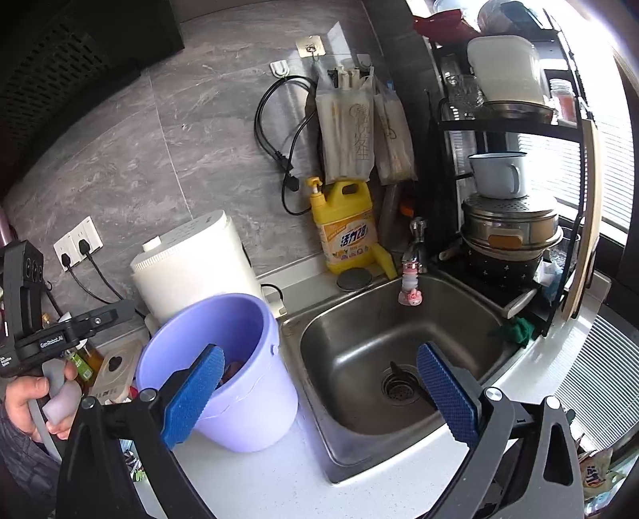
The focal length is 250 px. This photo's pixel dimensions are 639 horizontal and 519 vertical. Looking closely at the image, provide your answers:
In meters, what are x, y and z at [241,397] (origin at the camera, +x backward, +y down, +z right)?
(-0.195, 0.112, -0.071)

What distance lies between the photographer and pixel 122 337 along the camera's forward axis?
527 millimetres

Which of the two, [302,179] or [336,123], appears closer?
[336,123]

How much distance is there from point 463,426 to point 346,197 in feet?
1.708

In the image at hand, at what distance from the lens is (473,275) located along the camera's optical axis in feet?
1.428

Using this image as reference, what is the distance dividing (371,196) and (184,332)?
513 mm

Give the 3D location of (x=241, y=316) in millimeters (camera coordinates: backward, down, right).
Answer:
(-335, 61, -111)

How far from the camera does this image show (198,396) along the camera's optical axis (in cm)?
8.0

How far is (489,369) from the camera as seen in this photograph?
28.4 centimetres

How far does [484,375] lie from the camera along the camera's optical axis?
0.276 metres

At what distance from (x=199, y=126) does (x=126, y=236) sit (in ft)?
1.019

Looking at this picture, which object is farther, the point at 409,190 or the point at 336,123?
the point at 409,190

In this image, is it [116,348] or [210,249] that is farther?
[116,348]

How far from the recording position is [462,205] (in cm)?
43.1

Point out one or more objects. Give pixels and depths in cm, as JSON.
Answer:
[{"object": "white counter", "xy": [256, 475], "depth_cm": 23.5}, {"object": "steel sink", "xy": [360, 343], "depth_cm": 57.6}]

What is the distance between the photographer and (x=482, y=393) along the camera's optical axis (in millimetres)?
64

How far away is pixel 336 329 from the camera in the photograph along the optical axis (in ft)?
1.758

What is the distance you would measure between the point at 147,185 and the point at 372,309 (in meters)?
0.598
